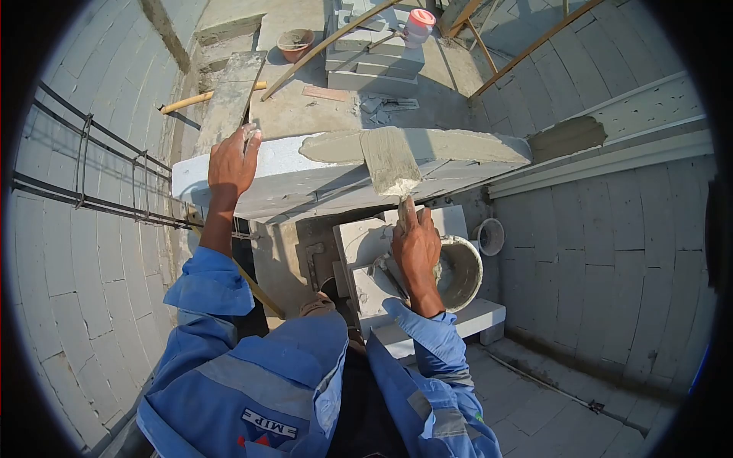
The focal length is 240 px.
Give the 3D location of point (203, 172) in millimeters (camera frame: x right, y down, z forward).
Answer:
(-309, -117, 359)

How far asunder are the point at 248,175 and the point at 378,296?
701mm

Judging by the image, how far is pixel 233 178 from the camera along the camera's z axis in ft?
1.12

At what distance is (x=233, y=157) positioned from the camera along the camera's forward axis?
13.19 inches

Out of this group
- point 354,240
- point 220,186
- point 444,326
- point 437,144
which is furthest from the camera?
point 354,240

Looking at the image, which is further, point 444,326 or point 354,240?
point 354,240

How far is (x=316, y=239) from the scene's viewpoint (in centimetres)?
133.2

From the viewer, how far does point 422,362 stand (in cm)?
40.1

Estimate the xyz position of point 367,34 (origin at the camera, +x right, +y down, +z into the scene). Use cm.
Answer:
(1.5, -109.2, 94.1)

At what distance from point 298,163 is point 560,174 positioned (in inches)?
52.42

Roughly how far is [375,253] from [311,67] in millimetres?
1391

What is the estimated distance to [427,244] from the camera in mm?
414

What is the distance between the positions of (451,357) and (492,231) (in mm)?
1442

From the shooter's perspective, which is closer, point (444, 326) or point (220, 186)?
point (220, 186)

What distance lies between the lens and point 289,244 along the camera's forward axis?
4.428 feet

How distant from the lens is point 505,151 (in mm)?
511

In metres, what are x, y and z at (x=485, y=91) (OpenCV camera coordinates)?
(0.895, -1.061, 1.345)

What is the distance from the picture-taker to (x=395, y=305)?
44.2cm

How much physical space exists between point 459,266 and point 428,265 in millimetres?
563

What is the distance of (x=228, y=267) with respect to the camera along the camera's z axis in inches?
13.87

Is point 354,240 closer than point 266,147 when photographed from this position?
No

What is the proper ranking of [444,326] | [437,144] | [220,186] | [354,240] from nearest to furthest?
[220,186] → [444,326] → [437,144] → [354,240]

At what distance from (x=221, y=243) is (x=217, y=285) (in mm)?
71
